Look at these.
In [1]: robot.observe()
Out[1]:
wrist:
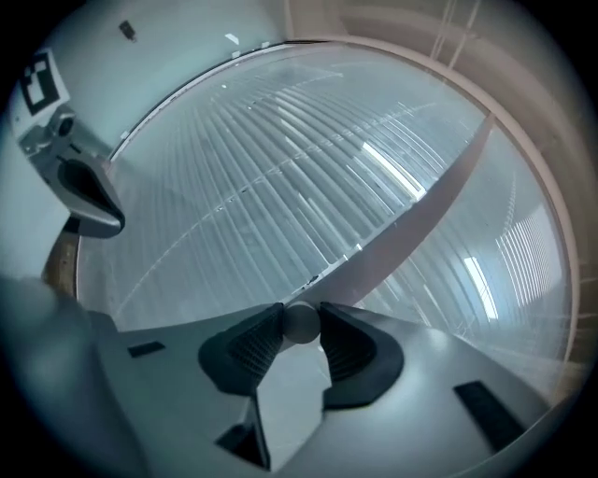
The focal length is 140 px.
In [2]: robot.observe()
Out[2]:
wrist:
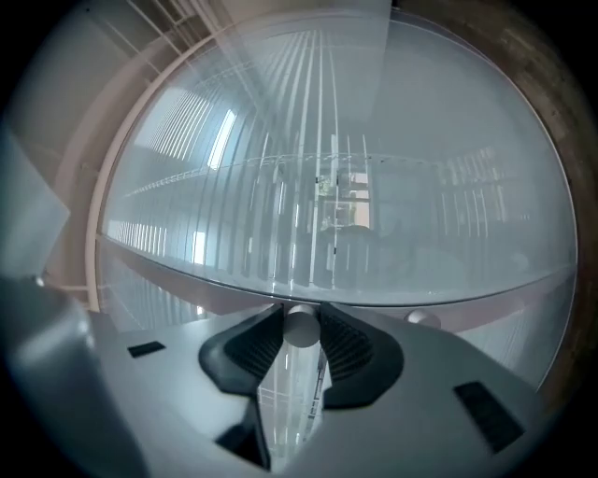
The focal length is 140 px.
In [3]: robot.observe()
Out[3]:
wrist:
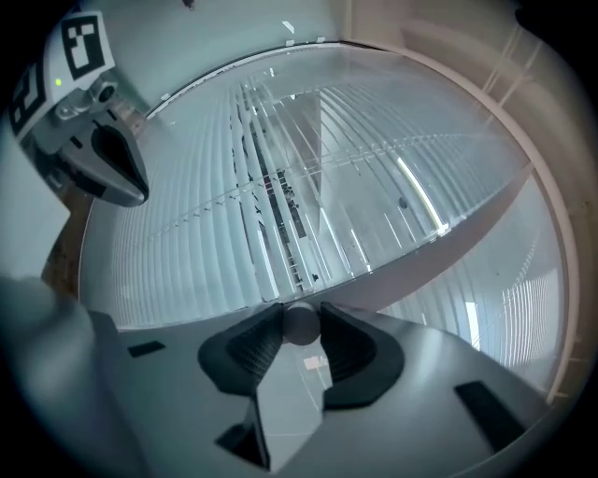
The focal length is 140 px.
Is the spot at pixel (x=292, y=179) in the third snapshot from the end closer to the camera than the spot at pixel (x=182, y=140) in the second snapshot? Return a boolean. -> True
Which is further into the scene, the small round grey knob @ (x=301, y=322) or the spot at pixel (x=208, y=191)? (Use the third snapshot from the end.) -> The spot at pixel (x=208, y=191)
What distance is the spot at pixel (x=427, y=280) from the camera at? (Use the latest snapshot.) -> 101 mm
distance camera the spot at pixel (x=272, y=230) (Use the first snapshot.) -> 157 mm
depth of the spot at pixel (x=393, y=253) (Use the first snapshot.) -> 114 mm
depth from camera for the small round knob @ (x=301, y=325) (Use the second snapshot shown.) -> 108 mm
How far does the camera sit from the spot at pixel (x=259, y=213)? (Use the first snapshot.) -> 165 mm
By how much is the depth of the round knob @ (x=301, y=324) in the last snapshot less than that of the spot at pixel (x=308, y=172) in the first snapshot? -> 67 mm
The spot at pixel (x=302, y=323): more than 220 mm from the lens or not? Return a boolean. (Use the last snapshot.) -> False
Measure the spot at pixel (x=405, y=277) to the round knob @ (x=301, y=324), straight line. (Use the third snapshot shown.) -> 99 mm
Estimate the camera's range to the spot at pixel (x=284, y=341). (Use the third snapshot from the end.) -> 110 mm
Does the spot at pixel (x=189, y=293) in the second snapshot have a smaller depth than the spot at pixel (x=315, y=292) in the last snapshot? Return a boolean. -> False
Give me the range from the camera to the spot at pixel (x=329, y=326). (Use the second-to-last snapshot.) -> 94 mm
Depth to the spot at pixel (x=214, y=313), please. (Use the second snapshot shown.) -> 127 mm
